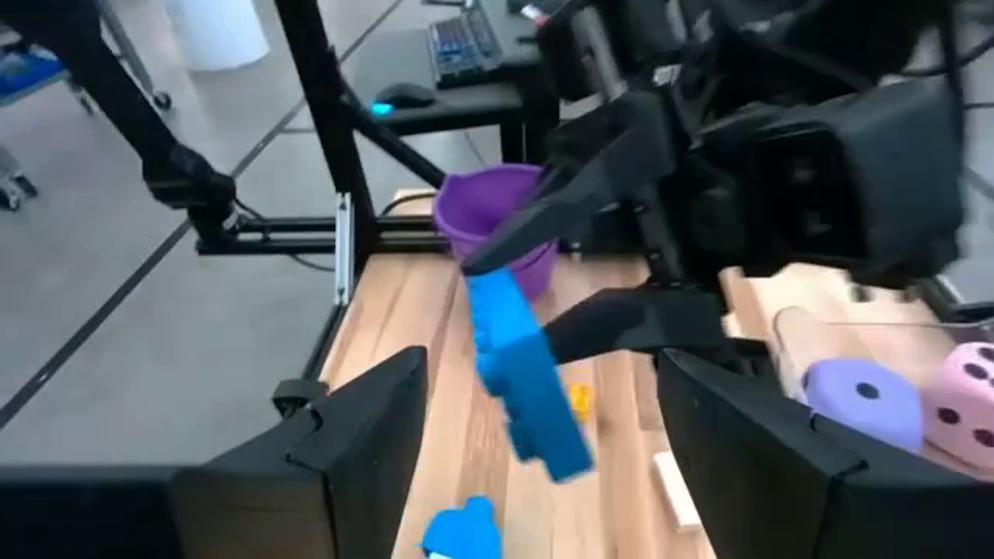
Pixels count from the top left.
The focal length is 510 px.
tool-frame planar fingertip move to the thin blue block @ (x=516, y=362): 0.007m left / 0.007m up
depth reading for the thin blue block @ (x=516, y=362): 0.096m
